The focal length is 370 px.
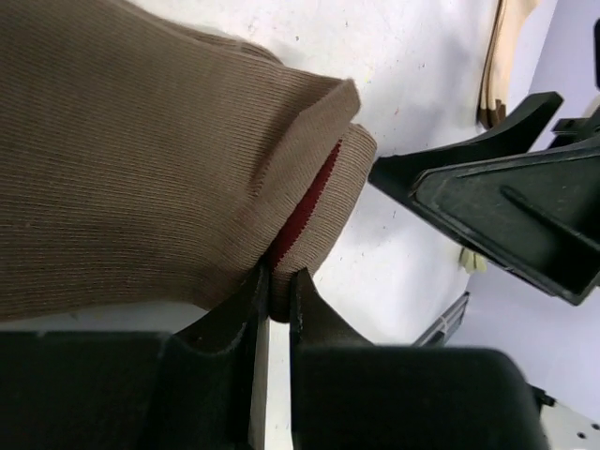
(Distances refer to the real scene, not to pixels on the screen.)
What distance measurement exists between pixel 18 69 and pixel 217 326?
0.066m

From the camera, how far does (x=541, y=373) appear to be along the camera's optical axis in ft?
2.182

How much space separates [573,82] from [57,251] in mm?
755

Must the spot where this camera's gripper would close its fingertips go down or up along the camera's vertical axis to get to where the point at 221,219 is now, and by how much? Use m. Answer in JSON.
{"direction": "up", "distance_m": 0.020}

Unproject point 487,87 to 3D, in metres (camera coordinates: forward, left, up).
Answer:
(0.358, -0.187, 0.138)

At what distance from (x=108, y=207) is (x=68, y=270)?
0.060 ft

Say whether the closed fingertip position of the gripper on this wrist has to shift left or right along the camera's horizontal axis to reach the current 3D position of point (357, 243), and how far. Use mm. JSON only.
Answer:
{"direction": "right", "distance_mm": 44}

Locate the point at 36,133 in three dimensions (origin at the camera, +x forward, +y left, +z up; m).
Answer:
(0.077, 0.056, 0.020)

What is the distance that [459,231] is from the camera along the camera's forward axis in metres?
0.147

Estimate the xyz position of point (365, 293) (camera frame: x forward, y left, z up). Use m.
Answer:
(0.278, -0.050, -0.050)

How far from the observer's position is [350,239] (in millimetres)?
228

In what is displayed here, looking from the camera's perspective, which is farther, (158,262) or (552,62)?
(552,62)

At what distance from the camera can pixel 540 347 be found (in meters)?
0.662

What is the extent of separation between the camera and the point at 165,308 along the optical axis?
126mm

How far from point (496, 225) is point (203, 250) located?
0.115 meters

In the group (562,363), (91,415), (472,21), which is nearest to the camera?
(91,415)

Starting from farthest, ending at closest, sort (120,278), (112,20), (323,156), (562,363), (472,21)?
(562,363) → (472,21) → (323,156) → (120,278) → (112,20)

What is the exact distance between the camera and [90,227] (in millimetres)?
92

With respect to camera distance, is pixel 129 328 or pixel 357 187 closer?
pixel 129 328

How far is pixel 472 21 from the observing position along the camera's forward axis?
287 millimetres

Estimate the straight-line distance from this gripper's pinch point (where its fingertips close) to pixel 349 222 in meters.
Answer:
0.082

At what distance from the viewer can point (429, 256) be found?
1.302 ft

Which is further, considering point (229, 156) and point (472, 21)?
point (472, 21)

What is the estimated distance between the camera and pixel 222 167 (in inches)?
4.59

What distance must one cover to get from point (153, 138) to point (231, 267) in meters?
0.052

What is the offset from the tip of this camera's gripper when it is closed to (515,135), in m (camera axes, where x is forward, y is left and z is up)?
(0.056, -0.128, 0.070)

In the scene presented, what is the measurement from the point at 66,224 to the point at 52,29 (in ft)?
0.138
